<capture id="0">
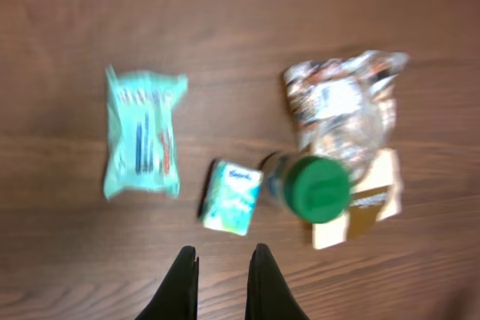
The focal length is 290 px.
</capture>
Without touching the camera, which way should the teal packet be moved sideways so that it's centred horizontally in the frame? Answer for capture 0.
right
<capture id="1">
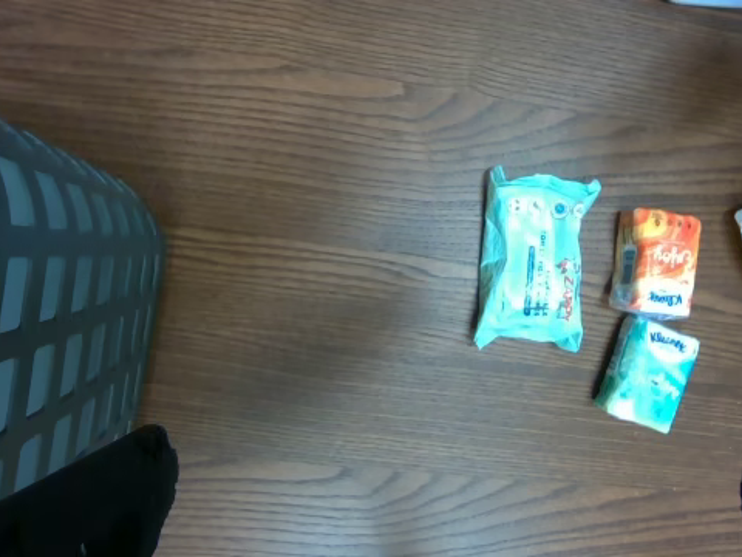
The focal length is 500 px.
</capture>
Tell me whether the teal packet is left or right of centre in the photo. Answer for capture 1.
right
